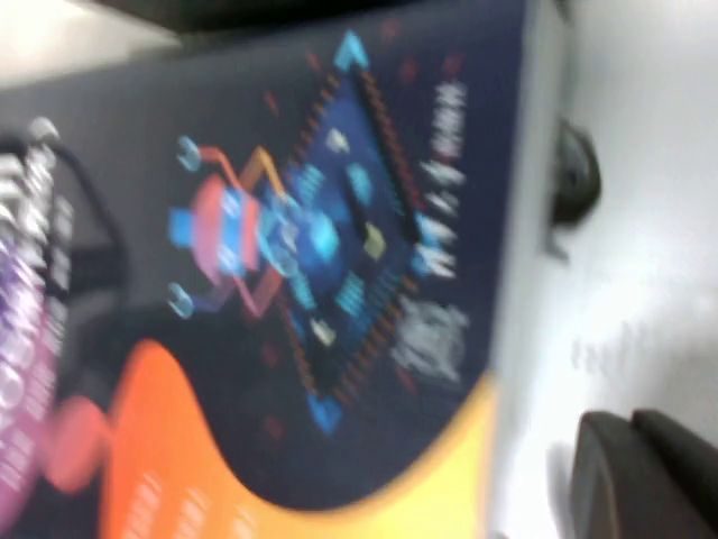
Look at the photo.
Q: which one closer to camera, pixel (562, 486) or pixel (689, 519)?
A: pixel (689, 519)
Q: What's the distance from my viewpoint to pixel (563, 480) in centimeters?
A: around 17.4 centimetres
Q: Could you estimate how far pixel (715, 489) is from the camera in centimeters?
A: around 9.1 centimetres
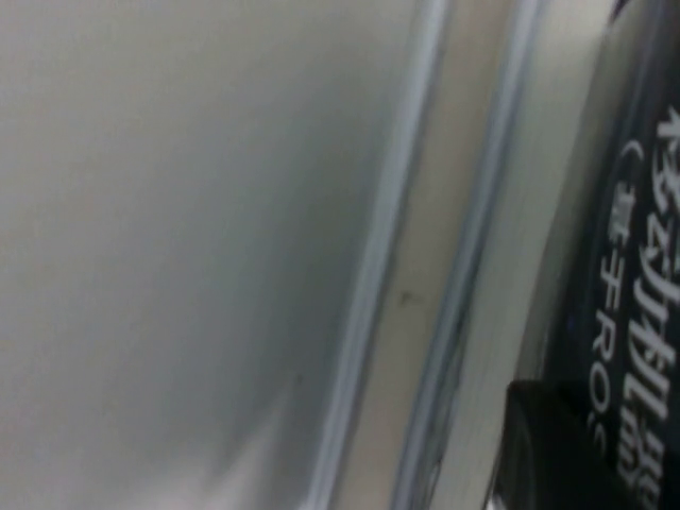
Q: which one closer to camera, pixel (507, 377) or pixel (590, 492)?
A: pixel (590, 492)
Q: What's the distance from my viewpoint to pixel (578, 410) in centimeters?
A: around 10.5 centimetres
Q: Could you estimate how far pixel (441, 298) is from the camera in centimeters?
A: around 16.3 centimetres
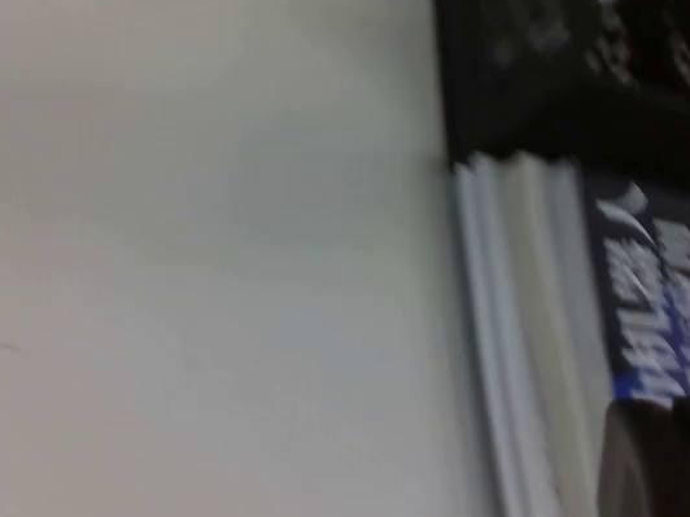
Q: which one closer to camera, pixel (69, 298) or pixel (169, 55)?
A: pixel (69, 298)
Q: What's the distance from my viewpoint to pixel (282, 381) in centimeters?
A: around 31.1 centimetres
Q: Could you estimate how far pixel (481, 258) is from the camera in centimeters?
A: around 36.2 centimetres
